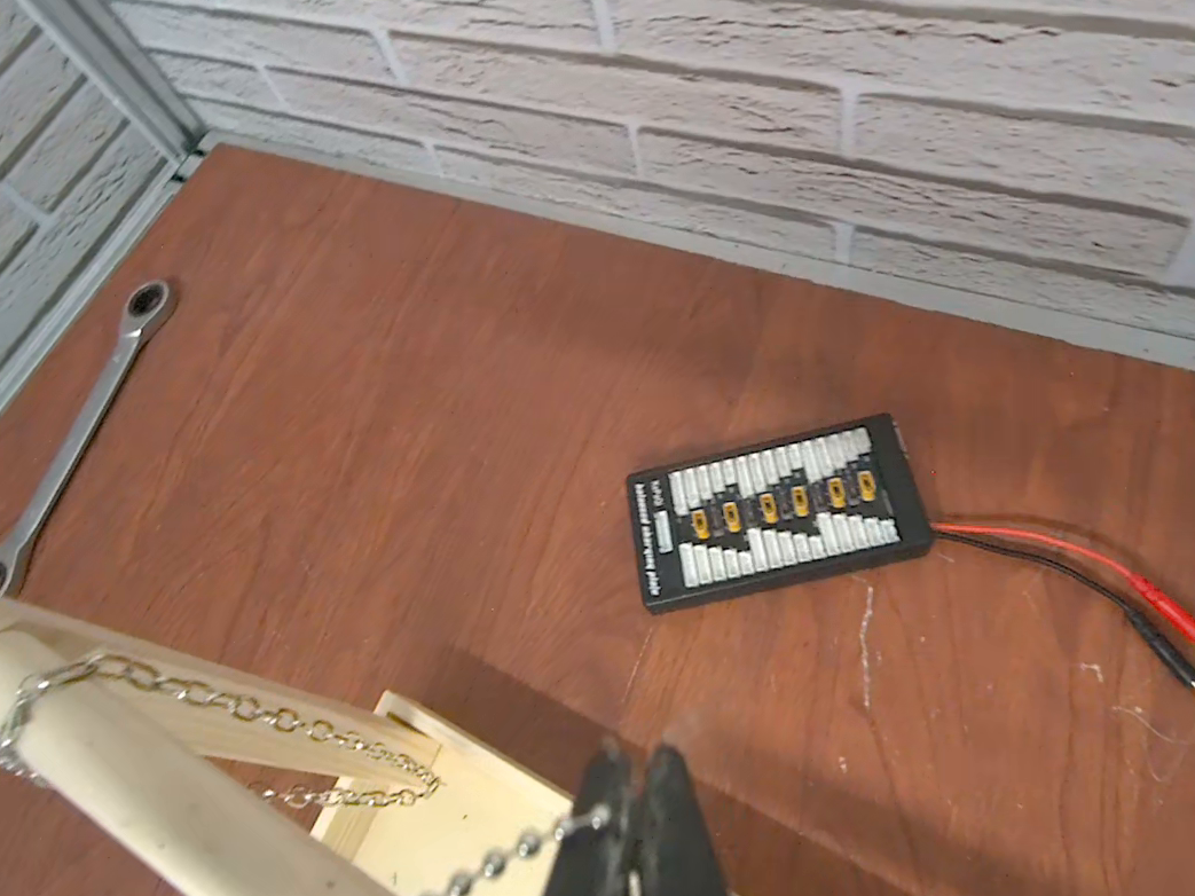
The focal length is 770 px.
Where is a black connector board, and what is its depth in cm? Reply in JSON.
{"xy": [798, 508], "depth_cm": 38.5}
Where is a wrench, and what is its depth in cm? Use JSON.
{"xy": [148, 307], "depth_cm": 56.8}
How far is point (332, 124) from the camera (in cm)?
60.4
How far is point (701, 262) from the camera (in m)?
0.489
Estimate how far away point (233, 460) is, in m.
0.489
